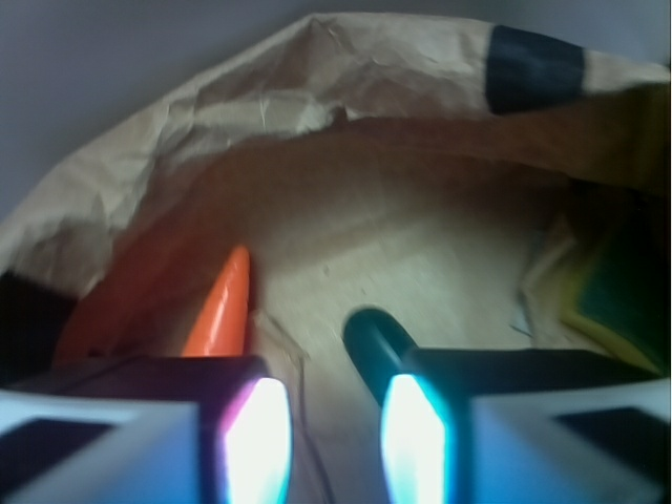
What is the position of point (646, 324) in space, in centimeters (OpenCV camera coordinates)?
(11.4, 2.4, 11.0)

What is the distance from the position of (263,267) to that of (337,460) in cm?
9.1

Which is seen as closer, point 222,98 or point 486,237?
point 222,98

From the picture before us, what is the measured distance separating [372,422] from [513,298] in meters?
0.081

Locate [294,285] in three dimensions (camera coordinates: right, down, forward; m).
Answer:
(-0.012, 0.013, 0.166)

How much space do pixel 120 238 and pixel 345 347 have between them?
10.0cm

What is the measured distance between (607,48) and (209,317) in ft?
0.806

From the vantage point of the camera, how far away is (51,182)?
8.5 cm

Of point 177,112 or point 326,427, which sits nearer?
point 177,112

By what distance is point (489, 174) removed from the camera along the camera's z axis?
158 millimetres

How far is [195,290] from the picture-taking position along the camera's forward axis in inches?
6.34

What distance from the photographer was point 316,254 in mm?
167

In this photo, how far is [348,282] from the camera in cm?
16.3

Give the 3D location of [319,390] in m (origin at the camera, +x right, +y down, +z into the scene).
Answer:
(0.000, 0.058, 0.151)

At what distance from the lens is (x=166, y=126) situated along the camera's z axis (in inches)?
3.32

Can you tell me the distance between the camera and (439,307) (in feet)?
0.501

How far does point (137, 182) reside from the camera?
87 mm

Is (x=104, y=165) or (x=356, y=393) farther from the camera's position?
(x=356, y=393)

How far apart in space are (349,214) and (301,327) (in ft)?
0.187

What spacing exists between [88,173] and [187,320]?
91 millimetres

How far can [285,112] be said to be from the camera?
0.304 feet
